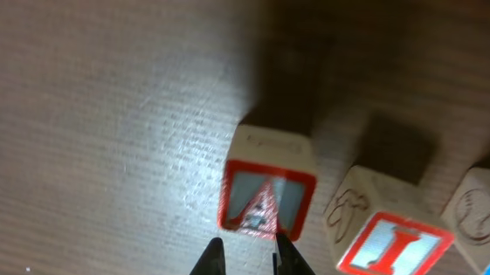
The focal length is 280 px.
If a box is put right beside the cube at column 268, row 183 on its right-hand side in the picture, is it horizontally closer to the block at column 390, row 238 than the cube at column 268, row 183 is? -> Yes.
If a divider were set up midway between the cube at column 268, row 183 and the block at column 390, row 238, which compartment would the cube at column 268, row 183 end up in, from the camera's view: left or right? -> Left.
